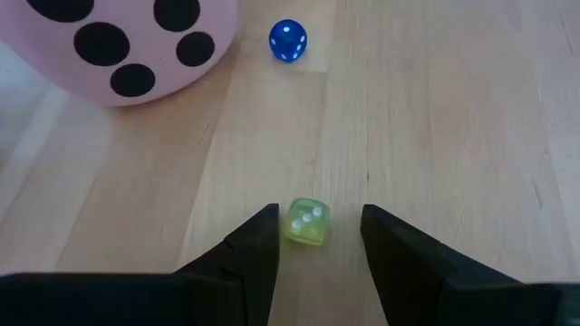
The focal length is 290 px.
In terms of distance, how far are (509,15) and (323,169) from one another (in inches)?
5.20

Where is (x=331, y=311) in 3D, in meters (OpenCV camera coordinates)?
(0.013, 0.050, 0.101)

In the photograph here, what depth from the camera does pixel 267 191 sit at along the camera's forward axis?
0.390ft

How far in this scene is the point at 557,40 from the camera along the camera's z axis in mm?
143

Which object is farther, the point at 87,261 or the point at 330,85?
the point at 330,85

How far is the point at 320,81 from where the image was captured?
141 millimetres

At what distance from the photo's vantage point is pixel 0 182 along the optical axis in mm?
128

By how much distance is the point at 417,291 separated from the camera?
68 mm

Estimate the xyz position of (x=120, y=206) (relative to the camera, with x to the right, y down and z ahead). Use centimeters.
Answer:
(-7.1, 1.7, 12.1)

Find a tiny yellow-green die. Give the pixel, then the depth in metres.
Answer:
(308,223), 0.102 metres

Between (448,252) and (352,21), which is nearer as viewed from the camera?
(448,252)

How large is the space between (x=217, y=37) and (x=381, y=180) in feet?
0.32

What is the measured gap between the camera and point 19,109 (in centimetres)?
14.4

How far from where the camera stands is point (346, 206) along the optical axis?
0.11 metres

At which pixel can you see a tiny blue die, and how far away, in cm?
(289, 41), 13.8 cm

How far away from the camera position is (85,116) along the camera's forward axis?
140 millimetres

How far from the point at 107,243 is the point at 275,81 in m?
0.10

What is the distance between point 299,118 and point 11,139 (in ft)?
0.45
